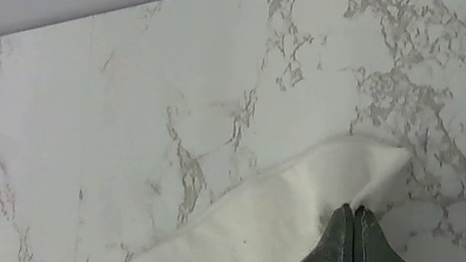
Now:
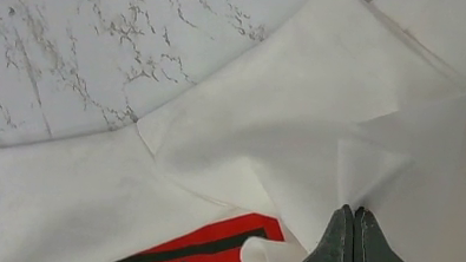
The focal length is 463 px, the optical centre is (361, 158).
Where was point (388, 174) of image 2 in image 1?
moved
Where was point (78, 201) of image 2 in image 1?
out of view
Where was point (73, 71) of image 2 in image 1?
out of view
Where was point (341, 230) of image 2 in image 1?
on the gripper
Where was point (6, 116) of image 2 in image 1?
out of view
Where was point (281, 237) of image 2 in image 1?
out of view
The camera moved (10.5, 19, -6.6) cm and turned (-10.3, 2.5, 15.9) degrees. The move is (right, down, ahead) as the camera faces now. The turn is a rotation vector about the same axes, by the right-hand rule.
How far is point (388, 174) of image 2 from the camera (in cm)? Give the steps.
Same point in image 1: it moved, so can't triangulate
Depth ≈ 16.1 cm
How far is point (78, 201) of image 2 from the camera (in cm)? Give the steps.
Same point in image 1: out of view, so can't triangulate
Depth ≈ 30.2 cm
